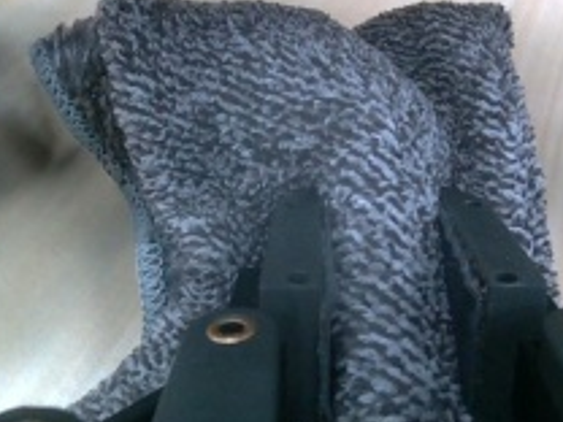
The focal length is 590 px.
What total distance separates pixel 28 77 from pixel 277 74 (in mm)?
105

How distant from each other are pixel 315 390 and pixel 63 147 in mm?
111

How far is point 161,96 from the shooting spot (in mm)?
89

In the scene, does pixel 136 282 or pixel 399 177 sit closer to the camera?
pixel 399 177

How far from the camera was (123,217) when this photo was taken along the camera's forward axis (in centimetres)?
14.3

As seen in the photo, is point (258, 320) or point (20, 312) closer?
point (258, 320)

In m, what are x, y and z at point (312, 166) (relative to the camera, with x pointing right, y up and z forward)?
(0.005, 0.007, 0.085)

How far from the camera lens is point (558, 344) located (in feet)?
0.20

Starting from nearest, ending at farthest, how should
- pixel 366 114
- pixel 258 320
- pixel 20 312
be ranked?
pixel 258 320, pixel 366 114, pixel 20 312

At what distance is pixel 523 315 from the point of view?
66 millimetres

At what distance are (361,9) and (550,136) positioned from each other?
75 mm

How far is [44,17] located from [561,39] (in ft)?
0.55

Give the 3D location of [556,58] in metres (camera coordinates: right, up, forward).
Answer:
(0.092, 0.051, 0.189)

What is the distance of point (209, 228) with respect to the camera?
0.289 ft

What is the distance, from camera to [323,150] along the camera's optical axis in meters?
0.09

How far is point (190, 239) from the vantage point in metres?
0.09

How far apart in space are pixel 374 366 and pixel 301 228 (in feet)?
0.07

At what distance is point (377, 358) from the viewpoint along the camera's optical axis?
70 millimetres

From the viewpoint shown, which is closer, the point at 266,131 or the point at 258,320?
the point at 258,320

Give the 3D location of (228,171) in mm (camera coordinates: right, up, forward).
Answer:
(-8, 6, 88)

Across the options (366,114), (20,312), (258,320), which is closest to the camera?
(258,320)

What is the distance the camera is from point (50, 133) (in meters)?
0.15
